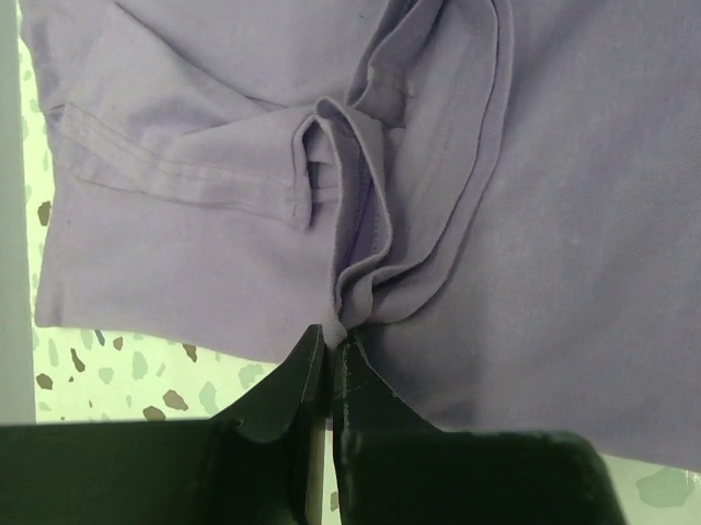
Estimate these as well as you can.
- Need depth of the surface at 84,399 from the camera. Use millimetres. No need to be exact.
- 304 mm
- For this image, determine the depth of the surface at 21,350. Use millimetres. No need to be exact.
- 337 mm
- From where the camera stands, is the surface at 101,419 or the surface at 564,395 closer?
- the surface at 564,395
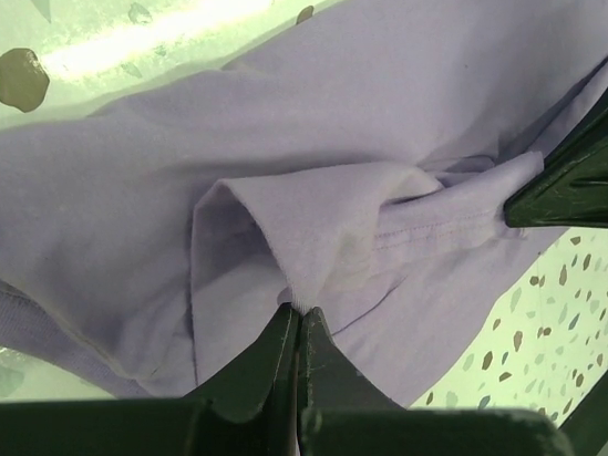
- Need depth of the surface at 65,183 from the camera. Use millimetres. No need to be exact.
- 144 mm
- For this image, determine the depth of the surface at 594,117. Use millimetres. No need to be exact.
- 205 mm
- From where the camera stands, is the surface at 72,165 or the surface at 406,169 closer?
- the surface at 72,165
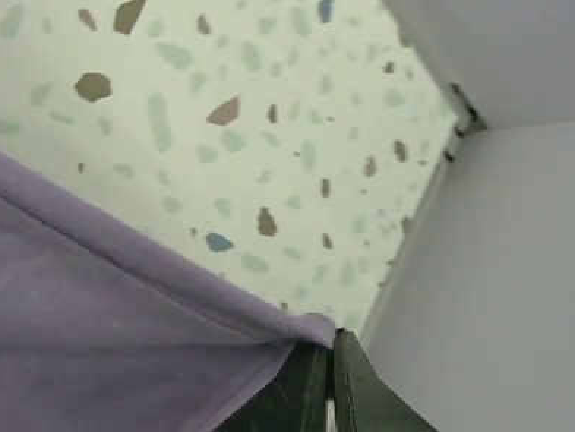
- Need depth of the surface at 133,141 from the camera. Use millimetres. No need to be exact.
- 324 mm
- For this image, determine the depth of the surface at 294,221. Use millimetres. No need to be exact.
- 395 mm
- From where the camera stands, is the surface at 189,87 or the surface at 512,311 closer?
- the surface at 189,87
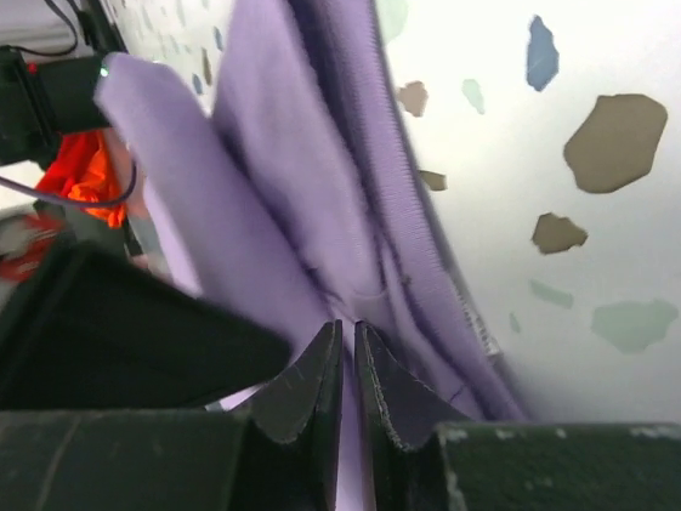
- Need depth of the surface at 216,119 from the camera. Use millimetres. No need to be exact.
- 179 mm
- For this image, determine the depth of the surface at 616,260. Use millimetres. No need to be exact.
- 84 mm
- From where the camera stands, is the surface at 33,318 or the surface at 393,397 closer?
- the surface at 393,397
